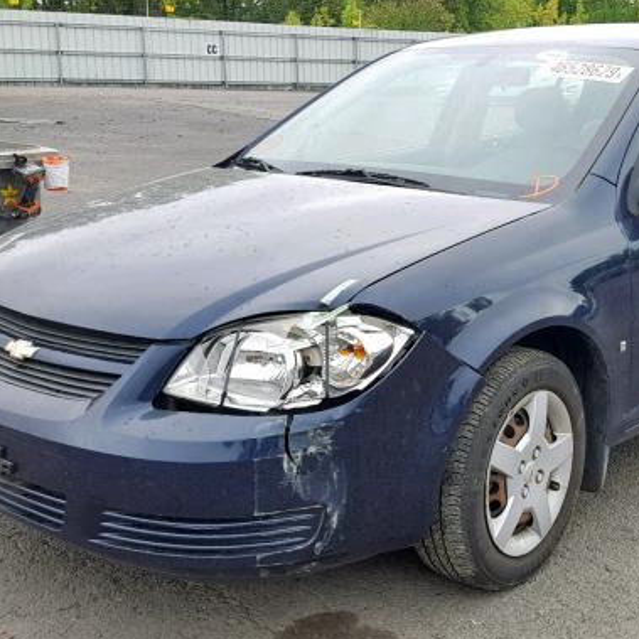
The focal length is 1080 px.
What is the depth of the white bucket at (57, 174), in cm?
482.8
